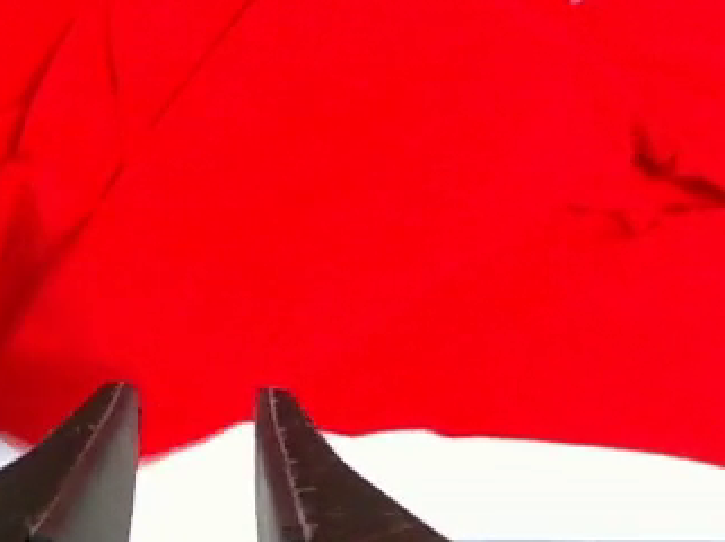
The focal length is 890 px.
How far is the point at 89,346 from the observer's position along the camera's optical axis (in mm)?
239

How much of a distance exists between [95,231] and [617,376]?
0.662 ft

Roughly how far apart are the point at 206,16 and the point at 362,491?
0.525 ft

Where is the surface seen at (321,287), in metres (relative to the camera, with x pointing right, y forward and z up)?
(-0.013, 0.267, -0.005)

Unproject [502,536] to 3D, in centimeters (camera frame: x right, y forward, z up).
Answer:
(5.2, 34.2, -10.0)

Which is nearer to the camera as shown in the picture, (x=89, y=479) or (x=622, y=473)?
(x=89, y=479)

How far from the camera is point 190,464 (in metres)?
0.269

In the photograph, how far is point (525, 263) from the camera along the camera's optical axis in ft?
0.979

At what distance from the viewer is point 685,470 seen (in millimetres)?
376

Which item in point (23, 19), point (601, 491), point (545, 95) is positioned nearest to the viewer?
point (23, 19)

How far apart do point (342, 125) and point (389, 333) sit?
0.228 ft

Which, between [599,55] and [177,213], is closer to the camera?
[177,213]

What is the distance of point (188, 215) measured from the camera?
0.239 meters

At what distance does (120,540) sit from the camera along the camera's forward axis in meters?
0.125

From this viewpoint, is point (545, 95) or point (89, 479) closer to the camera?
point (89, 479)

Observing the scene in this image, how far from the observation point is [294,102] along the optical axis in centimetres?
24.3

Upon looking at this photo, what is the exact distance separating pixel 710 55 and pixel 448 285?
0.112m

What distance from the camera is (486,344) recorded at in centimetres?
30.4

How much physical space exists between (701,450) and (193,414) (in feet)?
0.719

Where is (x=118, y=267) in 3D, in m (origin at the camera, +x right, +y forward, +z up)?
(-0.066, 0.235, 0.001)

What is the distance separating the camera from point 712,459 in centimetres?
38.1

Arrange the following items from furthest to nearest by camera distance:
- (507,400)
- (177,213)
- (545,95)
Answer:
(507,400)
(545,95)
(177,213)

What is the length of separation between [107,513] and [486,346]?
0.207m
